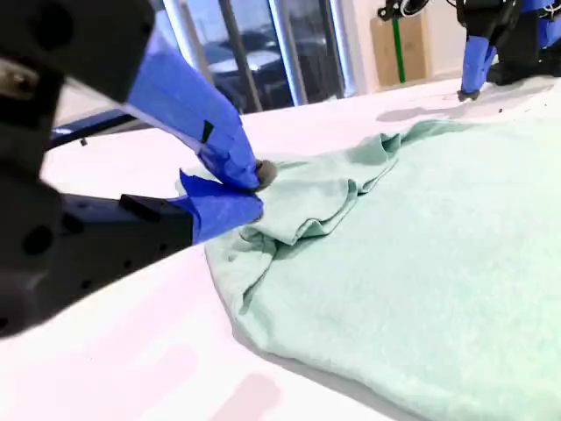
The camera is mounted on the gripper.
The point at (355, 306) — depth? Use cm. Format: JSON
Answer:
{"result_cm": 7.1}
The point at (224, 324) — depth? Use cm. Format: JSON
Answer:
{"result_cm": 8.0}
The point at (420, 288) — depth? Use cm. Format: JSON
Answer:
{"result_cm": 7.0}
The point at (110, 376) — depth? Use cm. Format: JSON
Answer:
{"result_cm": 7.5}
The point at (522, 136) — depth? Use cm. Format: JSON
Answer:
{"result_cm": 10.3}
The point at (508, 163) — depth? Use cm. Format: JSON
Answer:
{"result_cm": 9.5}
